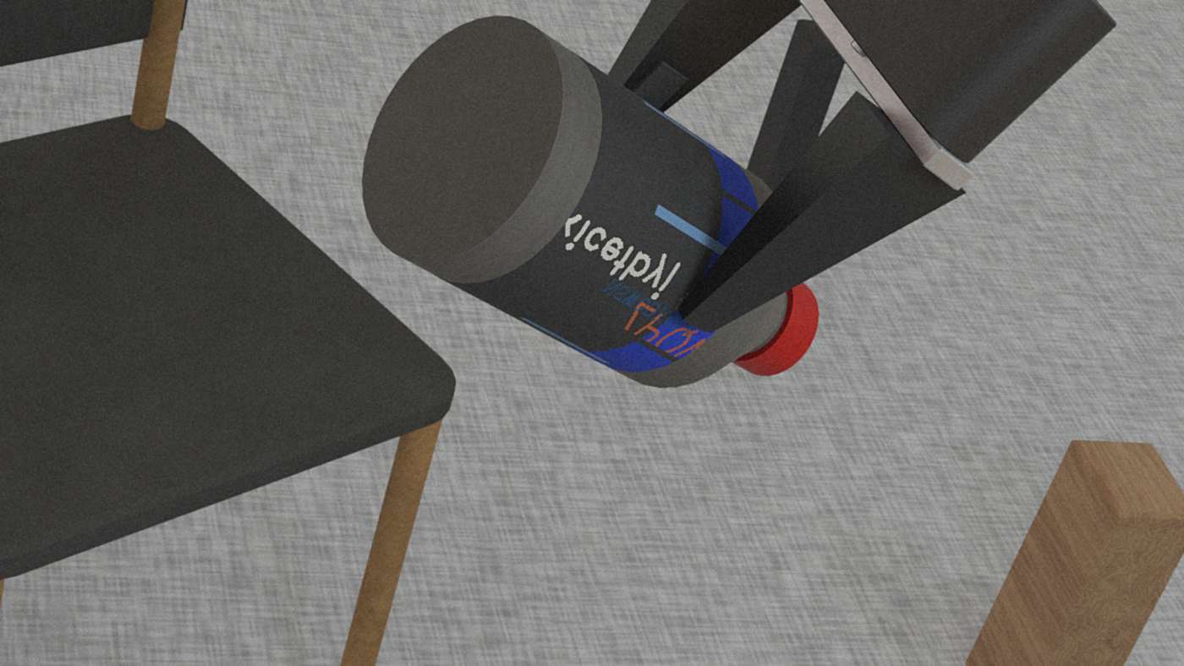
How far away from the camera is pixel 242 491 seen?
1592 mm

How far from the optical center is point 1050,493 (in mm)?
2187

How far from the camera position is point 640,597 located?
2286 millimetres

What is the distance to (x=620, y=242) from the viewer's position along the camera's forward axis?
558 millimetres

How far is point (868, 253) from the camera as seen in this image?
9.646 ft

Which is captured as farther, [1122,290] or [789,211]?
[1122,290]

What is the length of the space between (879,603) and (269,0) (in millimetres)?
1254

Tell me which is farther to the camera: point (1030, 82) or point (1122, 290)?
point (1122, 290)

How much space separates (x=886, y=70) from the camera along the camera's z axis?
0.552 m

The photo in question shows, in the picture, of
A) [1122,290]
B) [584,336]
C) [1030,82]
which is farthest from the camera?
[1122,290]

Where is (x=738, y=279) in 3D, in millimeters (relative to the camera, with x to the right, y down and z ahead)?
(37, -13, 568)

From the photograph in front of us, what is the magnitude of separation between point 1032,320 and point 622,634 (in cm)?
91.2

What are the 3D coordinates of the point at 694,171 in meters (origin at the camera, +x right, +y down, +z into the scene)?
(0.026, -0.041, 0.577)

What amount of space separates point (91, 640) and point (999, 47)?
5.404 feet

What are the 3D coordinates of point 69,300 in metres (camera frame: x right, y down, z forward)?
(-0.385, -0.024, 1.682)

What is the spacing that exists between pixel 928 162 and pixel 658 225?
0.226ft

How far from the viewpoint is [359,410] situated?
1.663 m

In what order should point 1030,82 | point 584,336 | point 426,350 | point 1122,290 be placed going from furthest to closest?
1. point 1122,290
2. point 426,350
3. point 584,336
4. point 1030,82

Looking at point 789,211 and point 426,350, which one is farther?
point 426,350

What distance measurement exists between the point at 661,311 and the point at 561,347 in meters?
2.022

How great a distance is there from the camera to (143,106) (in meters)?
1.881

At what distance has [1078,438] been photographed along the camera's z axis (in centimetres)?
271.8
